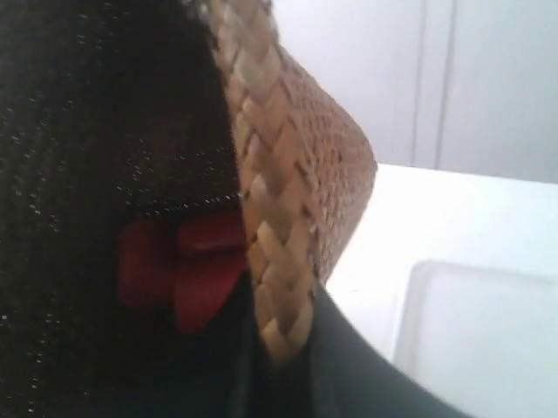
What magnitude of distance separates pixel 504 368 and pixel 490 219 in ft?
0.796

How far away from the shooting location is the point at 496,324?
0.481 m

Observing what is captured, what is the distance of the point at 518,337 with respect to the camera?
462 millimetres

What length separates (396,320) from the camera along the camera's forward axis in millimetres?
505

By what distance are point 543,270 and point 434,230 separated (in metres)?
0.139

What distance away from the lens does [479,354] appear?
45.5cm

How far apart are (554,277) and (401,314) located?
19.0cm

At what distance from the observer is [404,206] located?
0.668 meters

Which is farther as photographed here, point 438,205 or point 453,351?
point 438,205

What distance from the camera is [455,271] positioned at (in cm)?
55.3

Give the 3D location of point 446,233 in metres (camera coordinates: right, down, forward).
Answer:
(0.239, 0.061, 0.609)

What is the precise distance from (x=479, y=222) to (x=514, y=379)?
0.802 ft

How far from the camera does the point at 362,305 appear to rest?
533 mm

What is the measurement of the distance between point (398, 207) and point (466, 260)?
13.6 cm

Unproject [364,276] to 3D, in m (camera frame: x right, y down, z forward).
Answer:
(0.116, 0.114, 0.569)

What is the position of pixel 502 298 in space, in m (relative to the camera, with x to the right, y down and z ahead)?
(0.264, 0.126, 0.508)

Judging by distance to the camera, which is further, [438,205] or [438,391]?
[438,205]

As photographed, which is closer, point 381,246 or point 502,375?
point 502,375

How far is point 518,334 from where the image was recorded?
0.465 metres

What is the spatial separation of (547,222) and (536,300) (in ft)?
0.475

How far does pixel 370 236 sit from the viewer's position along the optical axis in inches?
24.66
